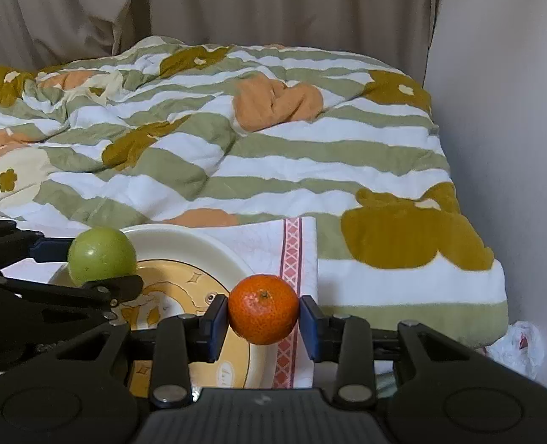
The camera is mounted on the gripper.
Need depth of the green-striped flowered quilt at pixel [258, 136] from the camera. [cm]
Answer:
69.1 cm.
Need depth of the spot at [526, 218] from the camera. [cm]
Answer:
50.6 cm.
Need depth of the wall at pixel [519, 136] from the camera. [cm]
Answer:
51.7 cm.
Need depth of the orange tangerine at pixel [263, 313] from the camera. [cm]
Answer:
12.7 cm.
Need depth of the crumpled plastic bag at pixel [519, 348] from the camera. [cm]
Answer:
43.1 cm.
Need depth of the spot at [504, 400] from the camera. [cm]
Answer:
4.4 cm.
